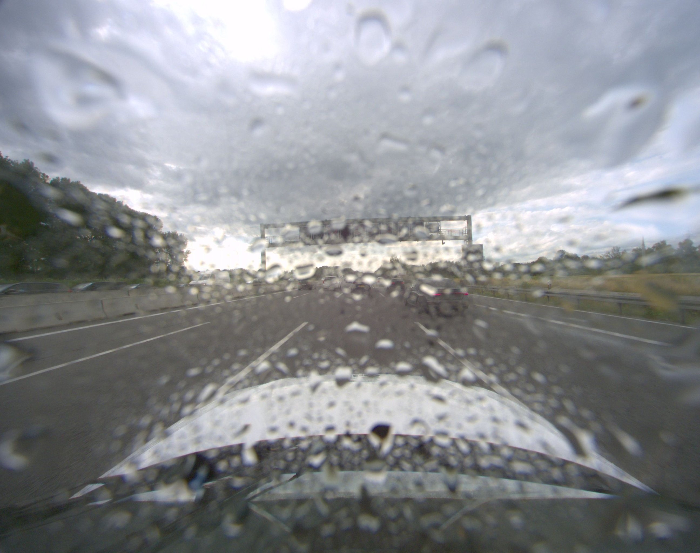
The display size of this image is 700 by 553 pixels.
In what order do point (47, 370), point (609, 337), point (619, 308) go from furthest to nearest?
1. point (619, 308)
2. point (609, 337)
3. point (47, 370)

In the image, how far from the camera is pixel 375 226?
110 feet

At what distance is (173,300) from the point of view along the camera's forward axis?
47.7ft

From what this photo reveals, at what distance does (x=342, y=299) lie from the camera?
19400 millimetres

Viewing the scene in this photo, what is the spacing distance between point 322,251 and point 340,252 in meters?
2.39

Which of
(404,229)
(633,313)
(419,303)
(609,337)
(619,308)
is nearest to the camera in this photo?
(609,337)

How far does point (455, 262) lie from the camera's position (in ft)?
109

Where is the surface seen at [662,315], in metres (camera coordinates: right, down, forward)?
(11.20, 1.44, 9.54)

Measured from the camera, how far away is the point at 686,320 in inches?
346

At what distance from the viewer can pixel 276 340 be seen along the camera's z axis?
262 inches

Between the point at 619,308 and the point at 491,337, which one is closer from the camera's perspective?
the point at 491,337

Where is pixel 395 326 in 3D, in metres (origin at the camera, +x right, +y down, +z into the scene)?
(1.30, 1.61, 8.33)

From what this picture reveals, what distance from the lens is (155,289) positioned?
1879 centimetres

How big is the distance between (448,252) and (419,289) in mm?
25876

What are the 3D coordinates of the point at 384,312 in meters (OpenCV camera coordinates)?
(1.31, 1.67, 11.66)

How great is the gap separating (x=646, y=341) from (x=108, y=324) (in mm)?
15865

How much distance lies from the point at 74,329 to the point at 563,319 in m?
16.5

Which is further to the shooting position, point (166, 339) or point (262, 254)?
point (262, 254)

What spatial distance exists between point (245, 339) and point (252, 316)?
4.72 metres

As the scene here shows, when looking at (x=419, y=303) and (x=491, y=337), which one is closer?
(x=491, y=337)

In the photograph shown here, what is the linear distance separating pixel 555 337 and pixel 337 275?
24253 mm

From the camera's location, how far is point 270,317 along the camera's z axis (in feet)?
34.4

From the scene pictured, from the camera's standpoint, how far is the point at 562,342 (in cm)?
609
